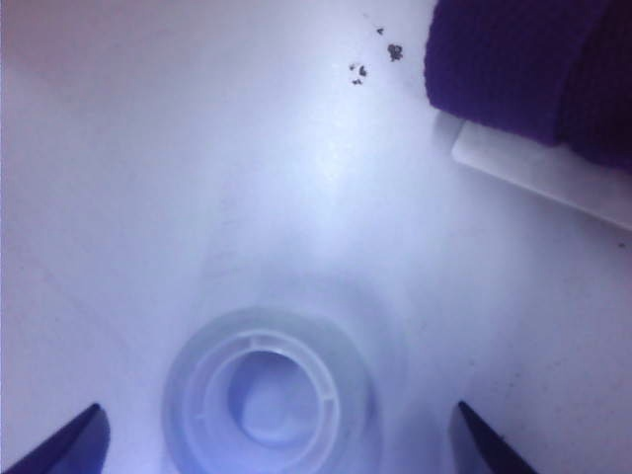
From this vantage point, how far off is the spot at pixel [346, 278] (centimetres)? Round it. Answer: 12 cm, roughly.
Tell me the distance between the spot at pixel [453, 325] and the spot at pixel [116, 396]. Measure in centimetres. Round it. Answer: Around 10 cm, point to point.
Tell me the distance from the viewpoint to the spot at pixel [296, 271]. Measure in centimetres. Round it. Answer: The camera is 13 cm from the spot at pixel [296, 271].
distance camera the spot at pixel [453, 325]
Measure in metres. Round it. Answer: 0.12 m.
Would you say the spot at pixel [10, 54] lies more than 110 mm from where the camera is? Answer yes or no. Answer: yes
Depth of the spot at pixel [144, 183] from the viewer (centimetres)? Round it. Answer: The depth is 14 cm.
